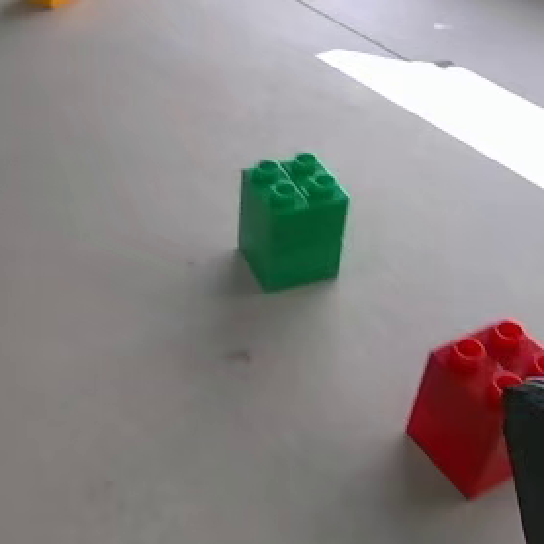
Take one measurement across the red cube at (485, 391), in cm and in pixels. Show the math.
Actual size ≈ 4.8 cm
Opposite edges: (436, 465), (525, 332)
Size in the image = sqrt((525 - 436)^2 + (465 - 332)^2) = 160 px
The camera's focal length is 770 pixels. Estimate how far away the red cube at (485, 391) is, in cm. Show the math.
Distance = focal length * actual size / size in the image = 770 * 4.8 / 160 = 23.1 cm
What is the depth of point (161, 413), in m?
0.254
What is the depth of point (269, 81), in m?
0.419
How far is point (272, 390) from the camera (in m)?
0.260
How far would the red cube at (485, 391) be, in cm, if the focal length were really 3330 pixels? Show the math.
Distance = focal length * actual size / size in the image = 3330 * 4.8 / 160 = 99.9 cm
